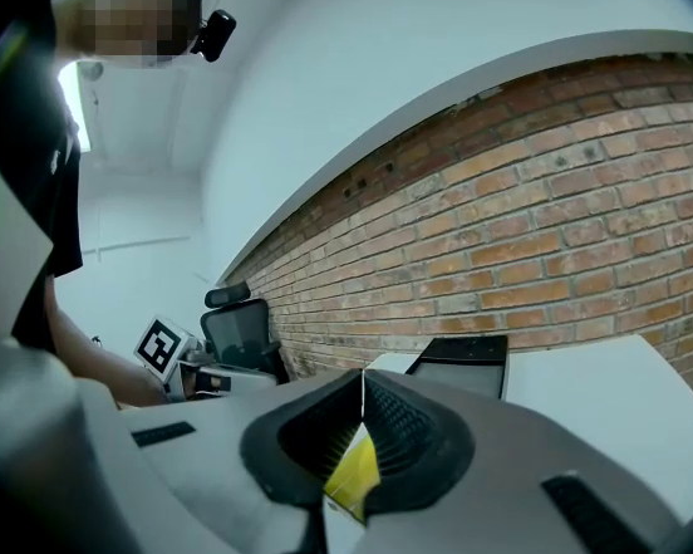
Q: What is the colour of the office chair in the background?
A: Black
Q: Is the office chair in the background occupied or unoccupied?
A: Unoccupied
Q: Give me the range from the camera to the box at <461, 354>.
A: I'd estimate 362 mm.
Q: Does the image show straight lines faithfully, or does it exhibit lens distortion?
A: The image exhibits strong wide-angle distortion, with straight edges appearing curved.
